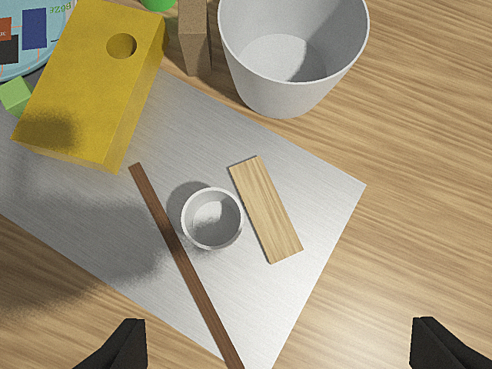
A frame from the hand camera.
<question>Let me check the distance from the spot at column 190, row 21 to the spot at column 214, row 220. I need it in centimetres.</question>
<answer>Around 18 centimetres.</answer>
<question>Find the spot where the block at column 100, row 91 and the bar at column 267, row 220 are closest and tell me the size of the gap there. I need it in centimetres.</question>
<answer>Around 10 centimetres.</answer>
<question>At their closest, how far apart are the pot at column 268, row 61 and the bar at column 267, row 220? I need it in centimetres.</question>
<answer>Around 4 centimetres.</answer>
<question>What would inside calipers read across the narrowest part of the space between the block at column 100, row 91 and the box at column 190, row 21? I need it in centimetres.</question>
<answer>Around 2 centimetres.</answer>
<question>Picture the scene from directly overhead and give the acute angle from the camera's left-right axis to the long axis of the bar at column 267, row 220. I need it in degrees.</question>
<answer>Around 67 deg.</answer>
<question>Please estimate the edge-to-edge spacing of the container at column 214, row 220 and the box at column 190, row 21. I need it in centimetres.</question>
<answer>Around 13 centimetres.</answer>
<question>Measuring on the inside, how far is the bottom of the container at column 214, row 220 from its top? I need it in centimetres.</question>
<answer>Around 4 centimetres.</answer>
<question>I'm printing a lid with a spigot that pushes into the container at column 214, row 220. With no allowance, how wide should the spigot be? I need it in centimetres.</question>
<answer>Around 5 centimetres.</answer>
